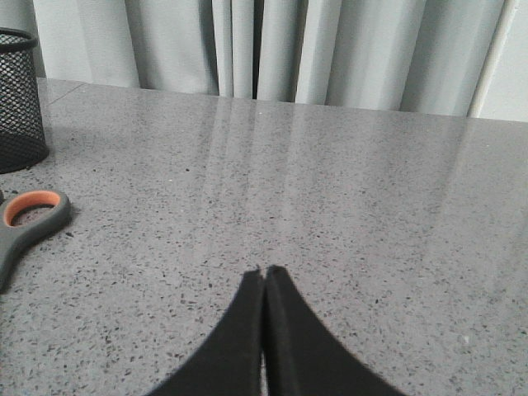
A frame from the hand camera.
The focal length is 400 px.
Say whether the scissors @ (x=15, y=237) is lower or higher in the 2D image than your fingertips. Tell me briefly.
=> The scissors @ (x=15, y=237) is higher in the 2D image.
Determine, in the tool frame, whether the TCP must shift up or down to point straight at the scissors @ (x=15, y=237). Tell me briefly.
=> It's down.
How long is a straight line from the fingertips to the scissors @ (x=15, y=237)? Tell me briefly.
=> Around 18.6cm, I'd say.
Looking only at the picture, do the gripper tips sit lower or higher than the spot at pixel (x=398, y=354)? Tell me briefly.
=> In the picture, the gripper tips appear higher than the spot at pixel (x=398, y=354).
